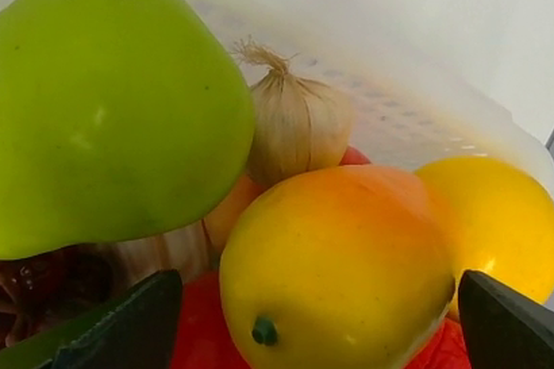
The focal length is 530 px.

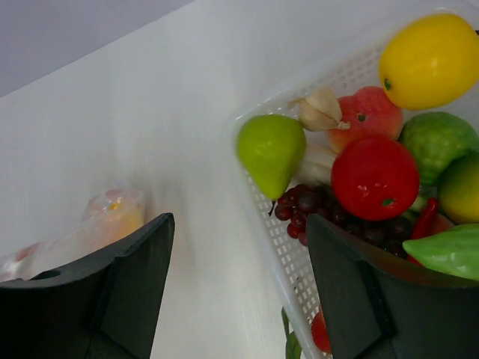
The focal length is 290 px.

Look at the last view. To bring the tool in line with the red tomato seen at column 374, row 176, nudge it right.
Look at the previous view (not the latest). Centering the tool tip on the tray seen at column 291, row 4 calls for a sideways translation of 0.3 in left.
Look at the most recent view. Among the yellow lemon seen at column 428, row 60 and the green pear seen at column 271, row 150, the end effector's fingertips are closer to the green pear.
